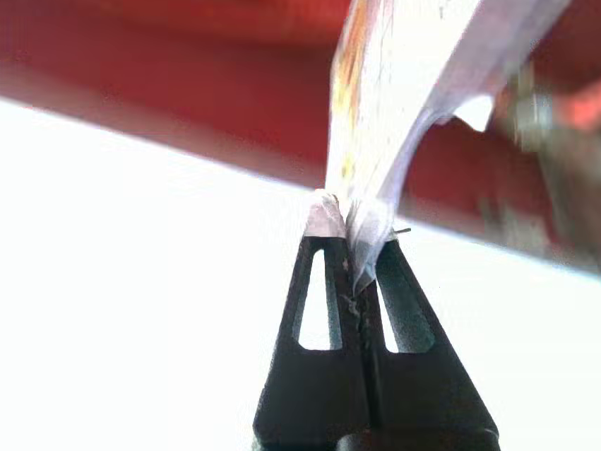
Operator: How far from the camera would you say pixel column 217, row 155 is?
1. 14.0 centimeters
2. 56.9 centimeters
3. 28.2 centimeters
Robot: 3. 28.2 centimeters
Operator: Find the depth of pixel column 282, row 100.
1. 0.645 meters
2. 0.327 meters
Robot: 2. 0.327 meters
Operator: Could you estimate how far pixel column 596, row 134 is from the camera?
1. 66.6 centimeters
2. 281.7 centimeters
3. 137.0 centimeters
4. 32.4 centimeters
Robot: 4. 32.4 centimeters
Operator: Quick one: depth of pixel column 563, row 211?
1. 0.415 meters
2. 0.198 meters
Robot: 1. 0.415 meters
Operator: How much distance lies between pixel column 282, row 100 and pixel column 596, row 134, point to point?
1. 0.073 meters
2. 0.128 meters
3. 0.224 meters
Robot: 3. 0.224 meters
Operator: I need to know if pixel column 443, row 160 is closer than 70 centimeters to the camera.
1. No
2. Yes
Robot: 2. Yes
